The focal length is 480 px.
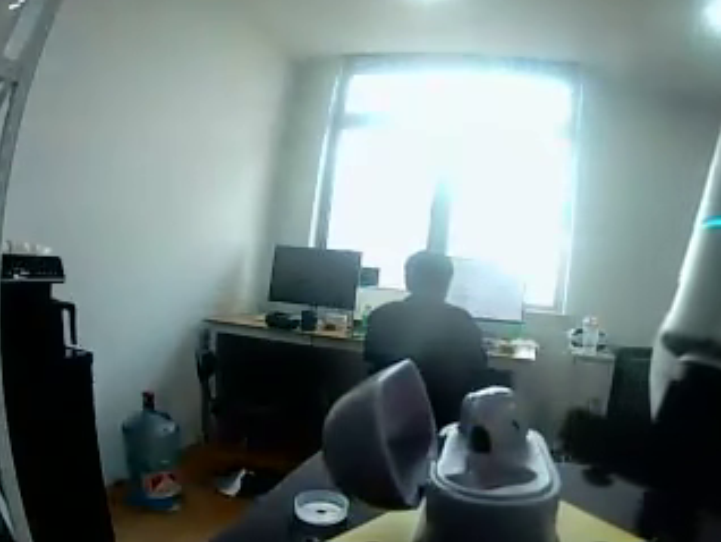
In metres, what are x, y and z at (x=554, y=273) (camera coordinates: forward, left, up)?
(2.617, -1.120, -0.002)

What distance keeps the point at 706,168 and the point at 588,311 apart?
118.4 cm

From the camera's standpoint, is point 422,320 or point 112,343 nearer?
point 422,320

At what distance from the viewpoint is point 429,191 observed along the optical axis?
2.92 meters

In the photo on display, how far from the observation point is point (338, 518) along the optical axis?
46.2 cm

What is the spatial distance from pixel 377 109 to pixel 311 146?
49.7 cm

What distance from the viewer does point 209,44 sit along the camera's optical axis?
2326mm

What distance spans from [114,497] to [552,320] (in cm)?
247.4

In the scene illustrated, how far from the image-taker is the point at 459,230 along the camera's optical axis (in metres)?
2.84

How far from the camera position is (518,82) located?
108.39 inches

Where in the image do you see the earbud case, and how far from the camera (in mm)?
(488, 497), 76 mm

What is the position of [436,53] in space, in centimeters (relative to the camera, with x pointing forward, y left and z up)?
(288.6, -42.2, 143.5)

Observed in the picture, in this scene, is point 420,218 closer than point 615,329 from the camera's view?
No

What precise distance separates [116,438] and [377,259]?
6.129ft

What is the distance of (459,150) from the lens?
2861 mm

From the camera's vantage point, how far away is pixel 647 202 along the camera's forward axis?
2.42m

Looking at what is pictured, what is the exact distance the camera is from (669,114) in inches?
93.76
